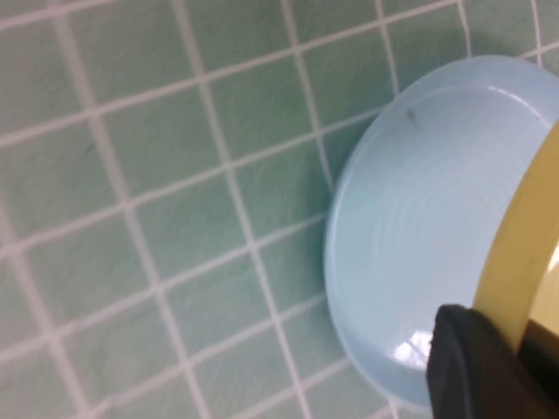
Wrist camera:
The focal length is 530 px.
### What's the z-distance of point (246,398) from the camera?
9.4 in.

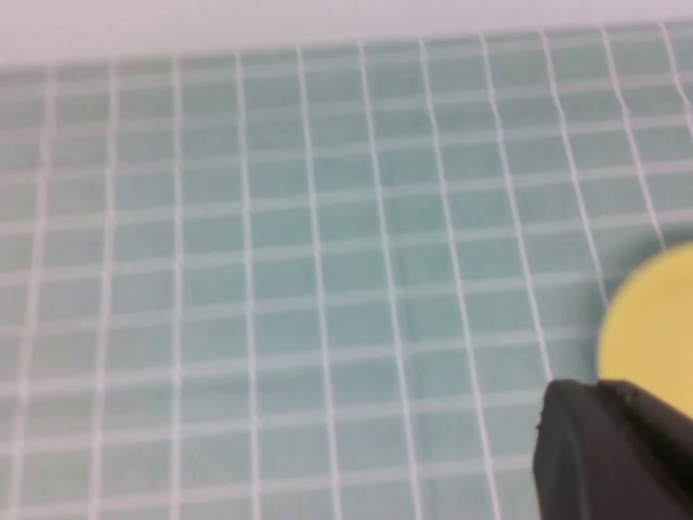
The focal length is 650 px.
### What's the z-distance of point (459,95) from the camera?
20.0 in.

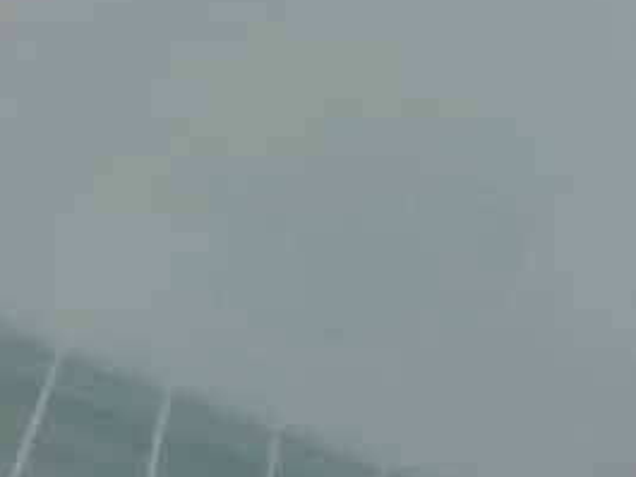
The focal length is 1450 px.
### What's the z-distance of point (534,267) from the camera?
22.6 in.

